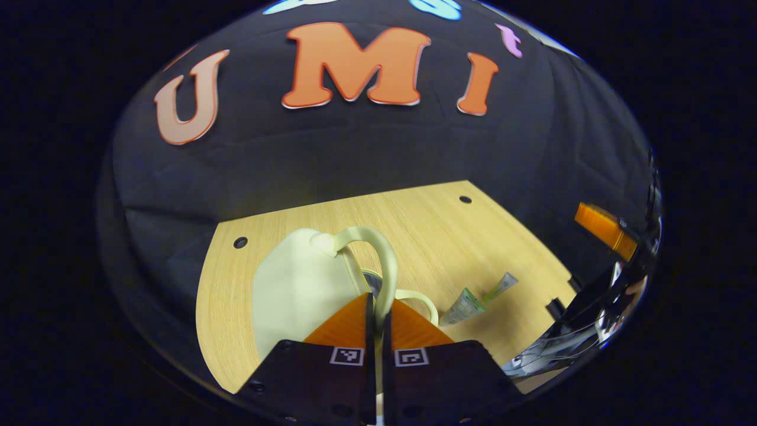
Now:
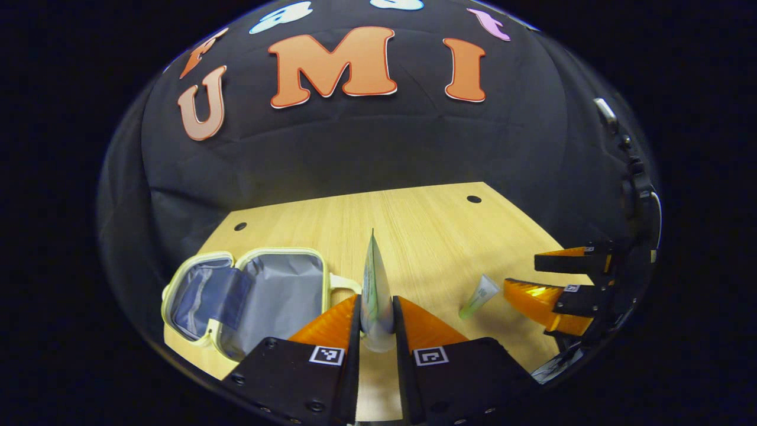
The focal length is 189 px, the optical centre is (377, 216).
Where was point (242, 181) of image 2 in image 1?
[235, 190]
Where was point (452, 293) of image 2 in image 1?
[476, 279]
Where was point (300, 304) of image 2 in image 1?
hidden
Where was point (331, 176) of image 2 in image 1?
[339, 182]
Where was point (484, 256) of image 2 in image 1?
[486, 248]
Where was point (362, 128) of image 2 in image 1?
[378, 135]
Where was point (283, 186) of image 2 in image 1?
[285, 193]
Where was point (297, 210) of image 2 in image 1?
[304, 218]
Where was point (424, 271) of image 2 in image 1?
[452, 266]
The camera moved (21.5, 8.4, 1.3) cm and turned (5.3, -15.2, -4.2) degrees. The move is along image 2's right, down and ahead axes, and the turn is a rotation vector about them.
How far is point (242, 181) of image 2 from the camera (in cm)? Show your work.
Same point in image 1: (235, 190)
Lens distortion: too large to triangulate
Depth by eye ≈ 60.2 cm
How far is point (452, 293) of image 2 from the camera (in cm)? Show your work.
Same point in image 1: (476, 279)
Lens distortion: too large to triangulate
Depth by eye ≈ 32.9 cm
